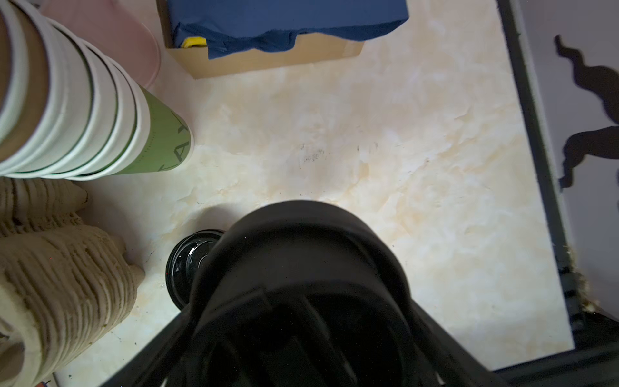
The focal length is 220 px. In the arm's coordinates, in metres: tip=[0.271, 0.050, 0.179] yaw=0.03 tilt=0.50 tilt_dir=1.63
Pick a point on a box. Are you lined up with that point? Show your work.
Box: pixel (317, 47)
Where the gripper would land: (305, 236)
Gap right in the image ≈ 0.011 m
Gap up in the image ≈ 0.197 m
Image right, in the arm's axes = (cos(yaw), sin(yaw)) = (cos(0.03), sin(0.03)) = (1.000, 0.030)
Image up, in the arm's axes = (-sin(yaw), cos(yaw)) = (-0.030, 1.000)
Move = gap right × image right + gap up × image up = 0.011 × (1.000, 0.030) + 0.197 × (-0.030, 1.000) = (0.005, 0.197) m
Target = tip + move = (0.271, 0.050) + (0.005, 0.197) = (0.276, 0.247) m
Distance to move = √(0.005² + 0.197²) = 0.197 m
Lined up (within 0.02 m)? 0.197 ≥ 0.02, so no
